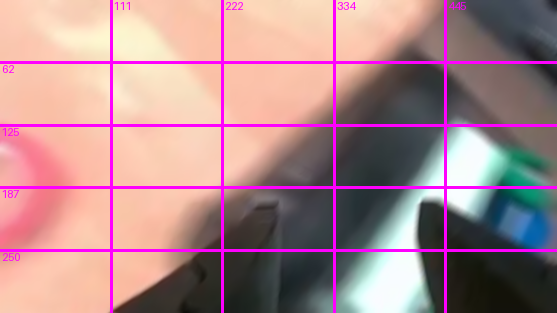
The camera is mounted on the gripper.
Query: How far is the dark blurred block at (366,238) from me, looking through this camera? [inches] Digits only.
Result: 8
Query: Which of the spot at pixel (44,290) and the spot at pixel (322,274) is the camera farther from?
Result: spot at pixel (44,290)
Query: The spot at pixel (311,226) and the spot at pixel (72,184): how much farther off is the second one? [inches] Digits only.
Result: 2
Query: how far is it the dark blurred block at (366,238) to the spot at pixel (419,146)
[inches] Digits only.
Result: 2
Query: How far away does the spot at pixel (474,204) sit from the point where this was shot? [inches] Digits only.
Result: 9
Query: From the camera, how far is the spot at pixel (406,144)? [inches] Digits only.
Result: 9
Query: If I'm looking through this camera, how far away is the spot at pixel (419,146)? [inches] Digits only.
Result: 9
